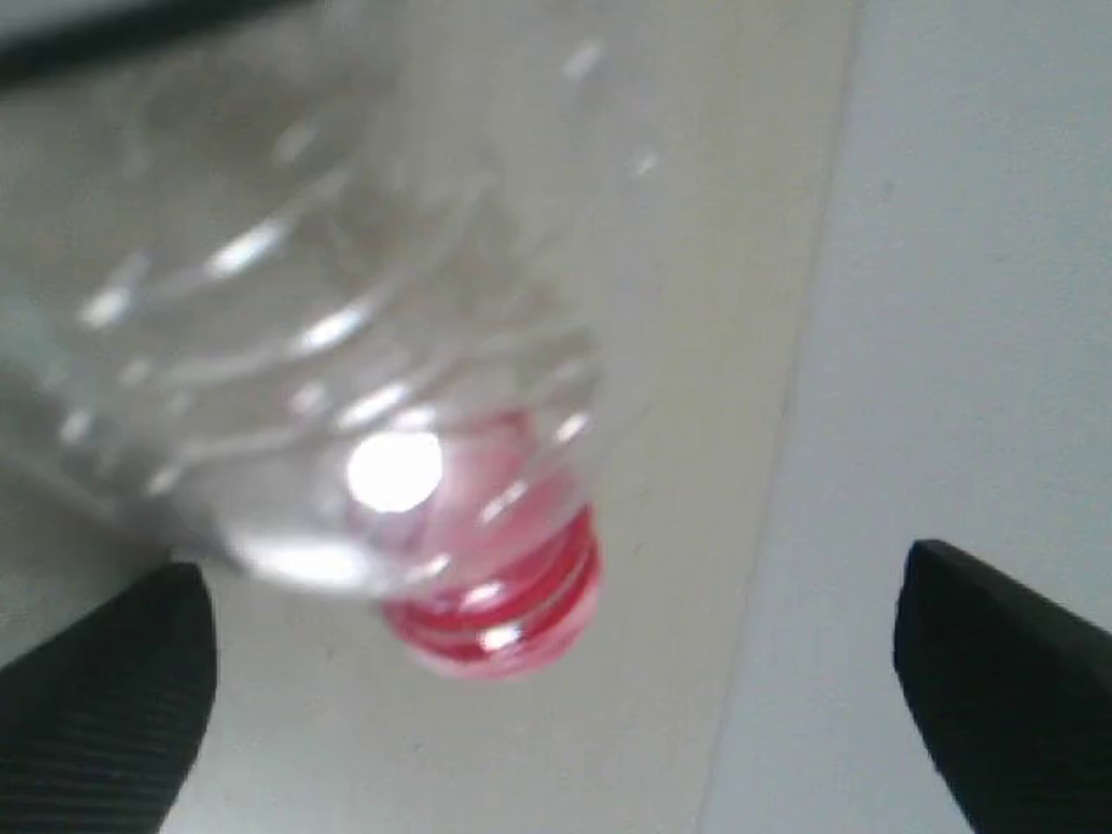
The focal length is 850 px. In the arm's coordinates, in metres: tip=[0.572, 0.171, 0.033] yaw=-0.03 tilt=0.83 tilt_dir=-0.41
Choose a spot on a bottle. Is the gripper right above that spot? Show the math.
Bottle: at (303, 355)
Where the gripper would land: (392, 482)
Error right in the picture ≈ -0.011 m
Error up in the picture ≈ 0.031 m
Picture right, in the arm's axes = (cos(yaw), sin(yaw)) = (cos(-0.03), sin(-0.03)) = (1.000, -0.030)
Picture up, in the arm's axes = (-sin(yaw), cos(yaw)) = (0.030, 1.000)
Move = error right × picture right + error up × picture up = -0.011 × (1.000, -0.030) + 0.031 × (0.030, 1.000) = (-0.010, 0.031) m
Goal = tip + move = (0.572, 0.171) + (-0.010, 0.031) = (0.562, 0.202) m
Distance to move = √((-0.010)² + 0.031²) = 0.033 m
Lined up (within 0.02 m)? 0.033 ≥ 0.02, so no
